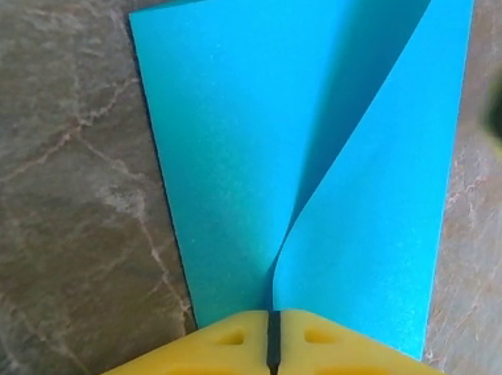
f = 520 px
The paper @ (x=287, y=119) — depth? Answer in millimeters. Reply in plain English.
Seen from the camera, the paper @ (x=287, y=119) lies at a depth of 84 mm.
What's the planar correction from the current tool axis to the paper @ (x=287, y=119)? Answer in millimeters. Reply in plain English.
In the wrist camera view, aligning the jaws with the paper @ (x=287, y=119) takes a move of 2 mm to the right and 39 mm up.
